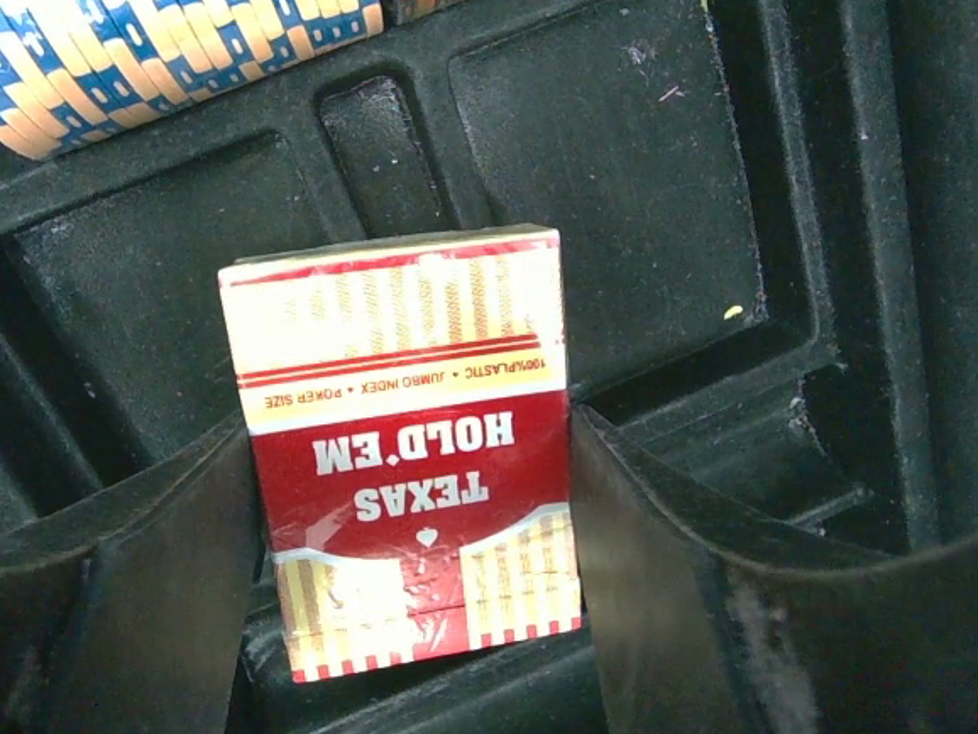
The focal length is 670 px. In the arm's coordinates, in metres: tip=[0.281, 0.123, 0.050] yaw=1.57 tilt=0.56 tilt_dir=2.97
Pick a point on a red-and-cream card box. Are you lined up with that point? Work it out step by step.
Red-and-cream card box: at (401, 449)
Going straight down, the gripper lands at: (422, 421)
Offset right in the picture ≈ -0.005 m
Offset up in the picture ≈ 0.003 m
Picture right, in the arm's axes = (cos(yaw), sin(yaw)) = (cos(1.57), sin(1.57)) = (0.001, 1.000)
Picture up, in the arm's axes = (-sin(yaw), cos(yaw)) = (-1.000, 0.001)
Move = offset right * picture right + offset up * picture up = -0.005 * (0.001, 1.000) + 0.003 * (-1.000, 0.001) = (-0.003, -0.005) m
Goal = tip + move = (0.281, 0.123) + (-0.003, -0.005) = (0.278, 0.118) m
Length of the move = sqrt((-0.003)^2 + (-0.005)^2) = 0.006 m
Lined up (within 0.02 m)? 0.006 < 0.02, so yes
